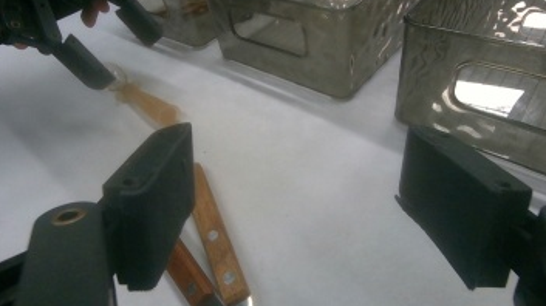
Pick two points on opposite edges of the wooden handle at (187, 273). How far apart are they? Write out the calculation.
Real span ≈ 1.4 cm
Edge pixels: (175, 281), (198, 266)
Apparent span = √((198 - 175)² + (281 - 266)²) = 27 px
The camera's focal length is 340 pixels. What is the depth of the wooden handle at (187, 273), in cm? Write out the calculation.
Distance from the camera = focal length · real span / apparent span = 340 · 1.4 / 27 = 17.6 cm
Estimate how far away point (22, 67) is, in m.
0.40
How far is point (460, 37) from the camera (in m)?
0.17
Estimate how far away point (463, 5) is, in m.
0.27
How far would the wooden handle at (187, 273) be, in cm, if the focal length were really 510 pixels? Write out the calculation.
Distance from the camera = focal length · real span / apparent span = 510 · 1.4 / 27 = 26.4 cm
